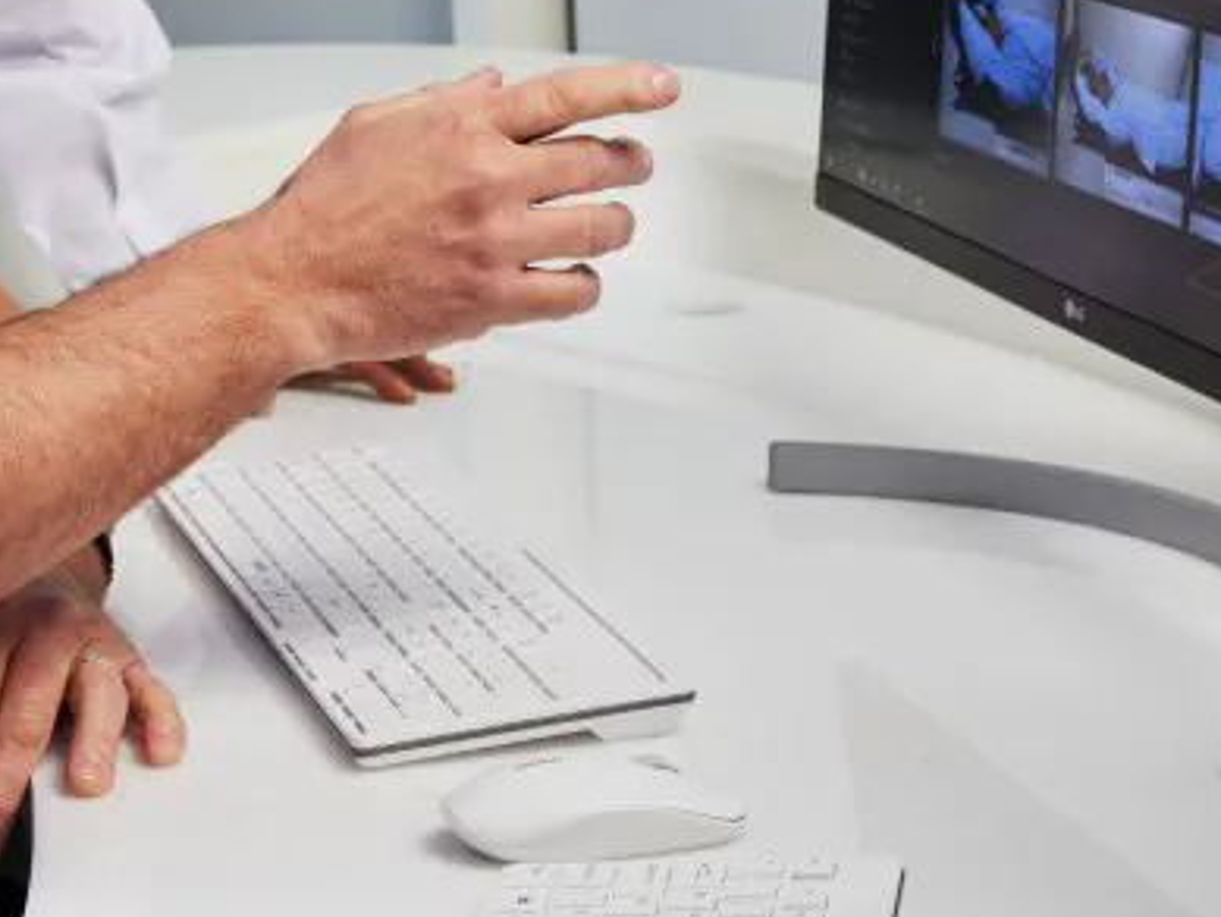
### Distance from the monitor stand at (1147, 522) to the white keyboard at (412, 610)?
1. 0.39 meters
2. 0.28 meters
2

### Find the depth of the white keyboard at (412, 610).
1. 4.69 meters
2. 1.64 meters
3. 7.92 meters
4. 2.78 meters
2

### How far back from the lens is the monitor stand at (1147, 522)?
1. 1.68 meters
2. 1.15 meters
1

